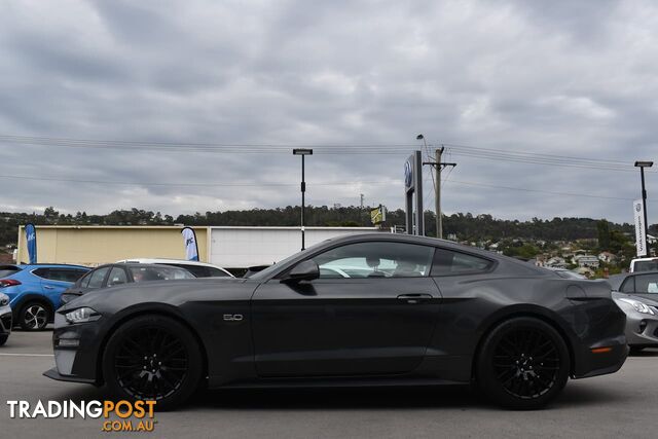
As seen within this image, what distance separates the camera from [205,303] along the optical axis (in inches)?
195

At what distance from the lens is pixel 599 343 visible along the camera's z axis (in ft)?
17.0

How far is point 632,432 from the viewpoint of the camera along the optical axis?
14.7 feet

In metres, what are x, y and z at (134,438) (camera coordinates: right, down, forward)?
(-1.31, 1.47, 4.27)

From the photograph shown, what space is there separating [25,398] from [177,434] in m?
2.05

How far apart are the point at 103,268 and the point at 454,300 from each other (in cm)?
821

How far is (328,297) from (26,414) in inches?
99.9

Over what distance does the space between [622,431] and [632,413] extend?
25.0 inches

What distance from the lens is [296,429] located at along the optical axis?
14.8ft

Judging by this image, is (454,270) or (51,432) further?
(454,270)

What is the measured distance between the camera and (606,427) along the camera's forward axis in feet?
15.2

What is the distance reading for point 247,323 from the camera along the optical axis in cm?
490

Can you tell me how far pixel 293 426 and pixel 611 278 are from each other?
30.0 feet

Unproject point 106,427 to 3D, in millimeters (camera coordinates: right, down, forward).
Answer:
(-1597, 1490, 4555)

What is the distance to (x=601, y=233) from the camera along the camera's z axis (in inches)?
2200

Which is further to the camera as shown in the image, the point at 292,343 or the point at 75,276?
the point at 75,276

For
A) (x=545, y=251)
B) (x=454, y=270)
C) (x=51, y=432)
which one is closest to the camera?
(x=51, y=432)

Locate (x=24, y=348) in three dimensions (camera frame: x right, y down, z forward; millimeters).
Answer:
(-4903, 2067, 10211)

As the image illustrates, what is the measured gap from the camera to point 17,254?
151ft

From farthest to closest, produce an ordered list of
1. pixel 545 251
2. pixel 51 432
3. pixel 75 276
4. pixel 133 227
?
pixel 133 227
pixel 545 251
pixel 75 276
pixel 51 432

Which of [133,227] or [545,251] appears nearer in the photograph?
[545,251]

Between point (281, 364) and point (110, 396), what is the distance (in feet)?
4.50

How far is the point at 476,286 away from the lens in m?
5.14
